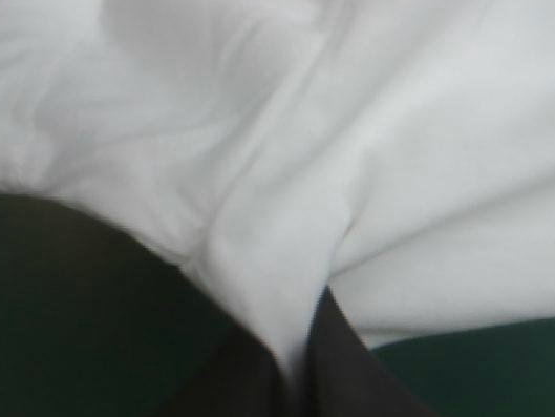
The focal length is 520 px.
Along the viewing direction, how far away is the point at 16,415? Reply in plain English. Answer: It's about 19 cm away.
Quick one: depth of the point at 7,245? Reply in plain English. Answer: I'd estimate 17 cm.
Estimate the distance between the camera and the point at 212,379. Reply in plain English. Answer: Its depth is about 8 cm.
Give me the range from the camera to the point at 106,398. Reply in plain English. Answer: The point at 106,398 sits about 19 cm away.
